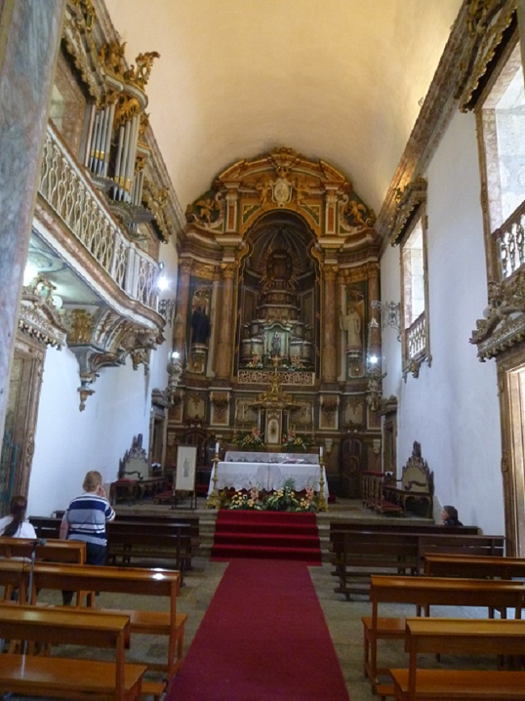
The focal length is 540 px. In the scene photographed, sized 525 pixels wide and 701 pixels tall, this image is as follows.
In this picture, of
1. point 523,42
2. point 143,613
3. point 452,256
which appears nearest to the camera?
point 143,613

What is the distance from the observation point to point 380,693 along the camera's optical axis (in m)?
3.45

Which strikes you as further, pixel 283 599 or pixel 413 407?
pixel 413 407

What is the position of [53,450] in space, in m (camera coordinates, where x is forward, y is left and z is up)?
(8.55, 3.32, -1.59)

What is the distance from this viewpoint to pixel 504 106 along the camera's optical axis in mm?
8383

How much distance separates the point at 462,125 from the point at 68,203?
273 inches

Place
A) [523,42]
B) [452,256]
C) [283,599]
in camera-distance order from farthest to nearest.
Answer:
1. [452,256]
2. [283,599]
3. [523,42]

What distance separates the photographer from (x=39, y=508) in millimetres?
8047

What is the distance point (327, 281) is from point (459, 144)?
27.4 feet

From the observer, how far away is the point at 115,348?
943cm

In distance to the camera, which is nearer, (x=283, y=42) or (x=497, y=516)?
(x=497, y=516)

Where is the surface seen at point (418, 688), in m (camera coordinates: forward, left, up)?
(2.88, -0.84, -1.82)

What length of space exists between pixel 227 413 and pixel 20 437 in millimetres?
9380

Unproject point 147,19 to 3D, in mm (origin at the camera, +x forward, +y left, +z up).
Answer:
(11227, 2405, 6912)

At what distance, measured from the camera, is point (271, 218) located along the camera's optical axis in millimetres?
18812

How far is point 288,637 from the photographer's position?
4918mm

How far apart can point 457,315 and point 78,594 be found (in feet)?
24.3

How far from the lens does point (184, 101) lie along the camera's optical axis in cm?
1405

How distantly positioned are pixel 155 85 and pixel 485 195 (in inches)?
331

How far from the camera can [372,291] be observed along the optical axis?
17.1 metres

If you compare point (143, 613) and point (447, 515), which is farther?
point (447, 515)

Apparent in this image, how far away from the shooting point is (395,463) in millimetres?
14219

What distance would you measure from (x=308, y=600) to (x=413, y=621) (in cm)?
365
